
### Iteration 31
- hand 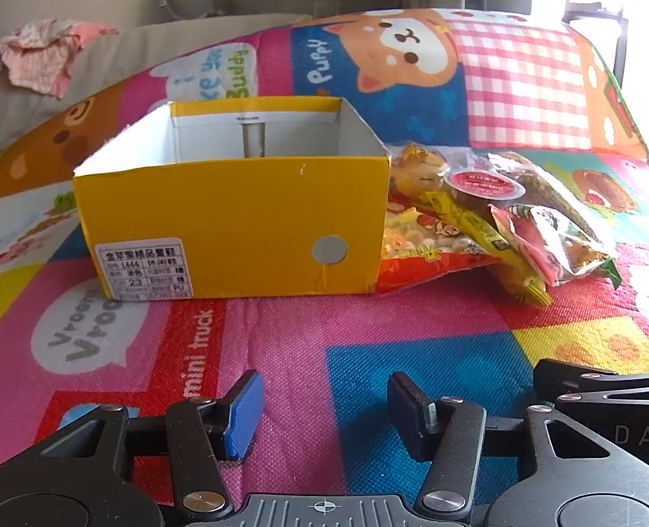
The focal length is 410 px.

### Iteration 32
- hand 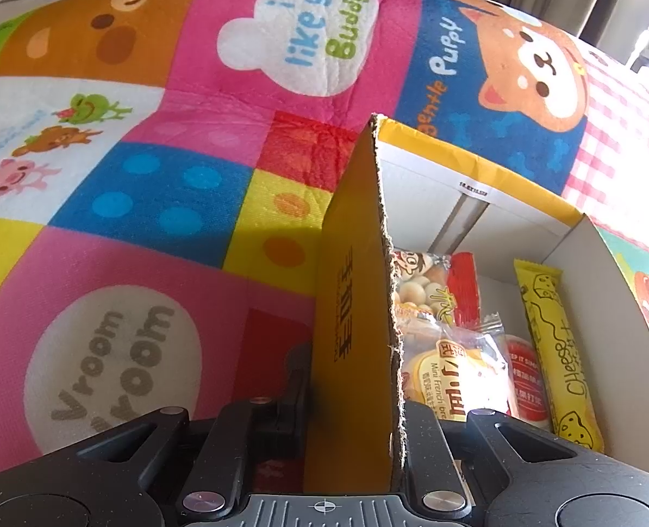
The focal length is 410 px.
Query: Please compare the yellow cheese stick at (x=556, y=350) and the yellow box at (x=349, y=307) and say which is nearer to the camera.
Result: That's the yellow box.
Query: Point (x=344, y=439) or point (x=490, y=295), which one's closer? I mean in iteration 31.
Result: Looks like point (x=344, y=439).
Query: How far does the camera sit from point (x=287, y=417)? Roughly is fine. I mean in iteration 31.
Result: Estimated at 15 centimetres.
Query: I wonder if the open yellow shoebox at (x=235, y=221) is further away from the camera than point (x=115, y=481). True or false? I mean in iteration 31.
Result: true
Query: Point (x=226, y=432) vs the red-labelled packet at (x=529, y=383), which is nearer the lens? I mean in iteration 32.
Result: Point (x=226, y=432) is the nearer one.
